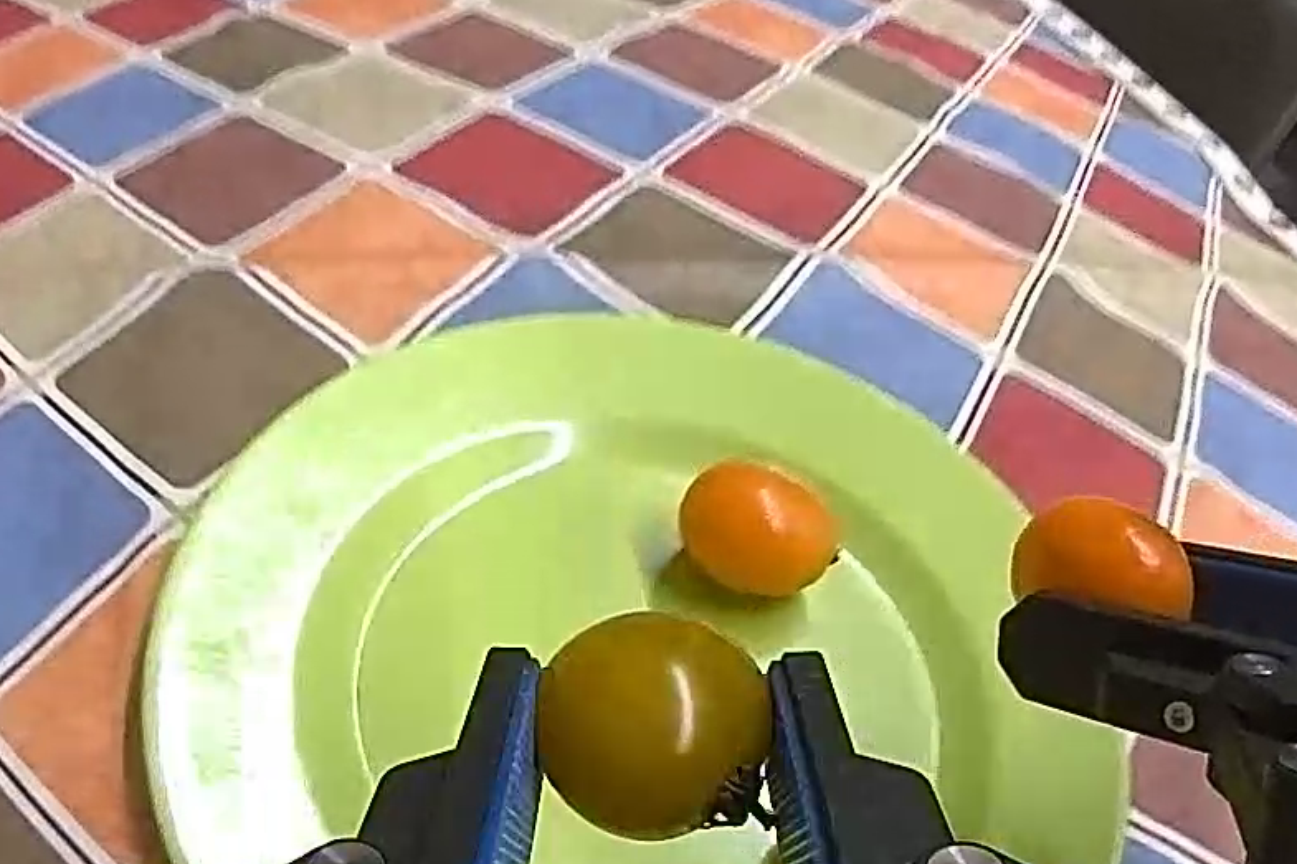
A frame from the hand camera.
1. What's the grasp width for the greenish tomato at x=650, y=704, in cm?
2.6 centimeters
